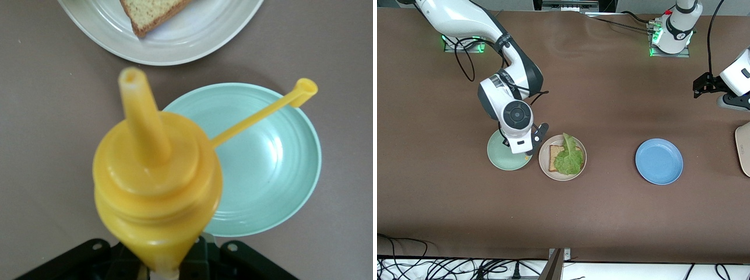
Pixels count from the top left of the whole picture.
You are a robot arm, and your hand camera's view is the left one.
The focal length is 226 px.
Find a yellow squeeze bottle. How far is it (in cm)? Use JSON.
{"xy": [158, 186], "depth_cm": 7.7}
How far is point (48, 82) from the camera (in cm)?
25.5
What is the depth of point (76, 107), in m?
0.266
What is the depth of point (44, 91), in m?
0.260
